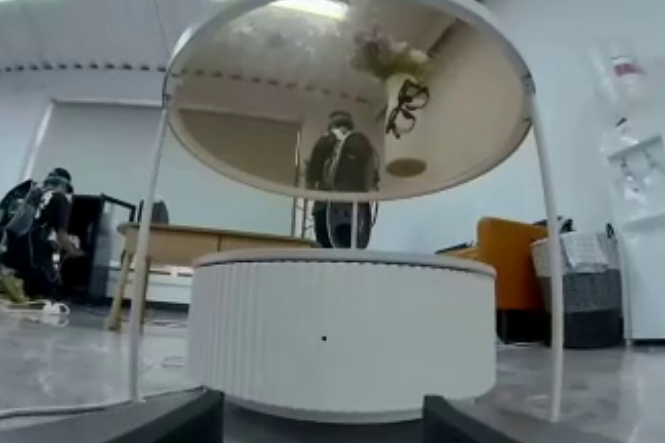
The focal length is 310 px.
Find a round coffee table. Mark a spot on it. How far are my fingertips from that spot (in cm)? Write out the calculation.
Where the fingertips would meet: pixel (303, 393), depth ≈ 10.7 cm
Round coffee table: pixel (341, 329), depth ≈ 26.9 cm
Ahead = object depth - fingertip depth = 26.9 - 10.7 = 16.2 cm
Right of the fingertips ≈ 2.4 cm
Down from the fingertips ≈ 1.9 cm
Distance = √(ahead² + right² + down²) = √(16.2² + 2.4² + 1.9²) = 16.5 cm
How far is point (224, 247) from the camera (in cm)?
128.8
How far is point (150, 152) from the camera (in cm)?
351.5
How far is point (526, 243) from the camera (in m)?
1.24
